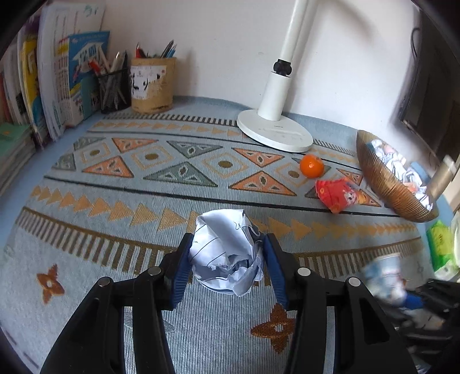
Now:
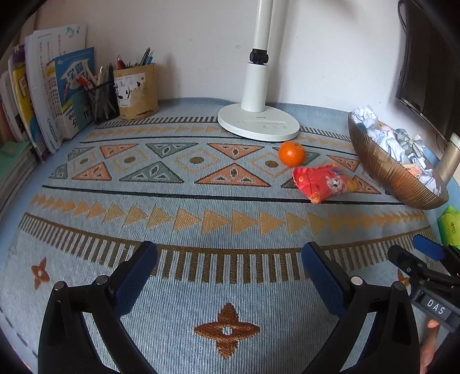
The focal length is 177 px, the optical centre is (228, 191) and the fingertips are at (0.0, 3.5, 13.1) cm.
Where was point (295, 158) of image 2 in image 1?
[316, 171]
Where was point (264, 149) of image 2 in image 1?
[285, 159]
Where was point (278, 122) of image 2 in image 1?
[294, 134]
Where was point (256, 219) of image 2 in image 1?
[290, 226]
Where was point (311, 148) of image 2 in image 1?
[323, 161]
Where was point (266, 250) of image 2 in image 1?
[302, 254]
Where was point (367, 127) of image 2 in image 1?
[375, 147]
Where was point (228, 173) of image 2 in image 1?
[258, 180]
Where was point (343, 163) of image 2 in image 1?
[350, 177]
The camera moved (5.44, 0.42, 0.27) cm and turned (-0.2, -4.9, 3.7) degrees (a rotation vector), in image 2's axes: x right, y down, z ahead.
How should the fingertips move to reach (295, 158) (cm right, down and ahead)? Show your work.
In image 1: (316, 171)
Lens distortion: too large to triangulate
Estimated depth ≈ 21.2 cm
Right of the camera ≈ 8.7 cm
Down from the camera ≈ -4.3 cm
Offset = (right, down, depth) − fingertips = (8.7, -4.3, 21.2) − (0.0, 3.5, 13.1) = (8.7, -7.8, 8.1) cm
Would the fingertips close on that exact spot? no
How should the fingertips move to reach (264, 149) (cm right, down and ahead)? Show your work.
In image 1: (285, 159)
Lens distortion: small
With the camera's turn undone = (285, 159) rotated by (0.2, 4.9, -3.7) degrees = (300, 153)
Shift in x = 300 − 264 = 36 px
Pixels from centre = 300 − 228 = 72 px
Depth = (focal length × move right − pixels from centre × move ahead) / shift = (177 × 5.44 − 72 × 0.27) / 36 = (962.88 − 19.44) / 36 = 943.44 / 36 = 26.2 cm
Right of the camera ≈ 5.6 cm
Down from the camera ≈ -6.5 cm
Offset = (right, down, depth) − fingertips = (5.6, -6.5, 26.2) − (0.0, 3.5, 13.1) = (5.6, -10.0, 13.1) cm
Would the fingertips close on that exact spot? no
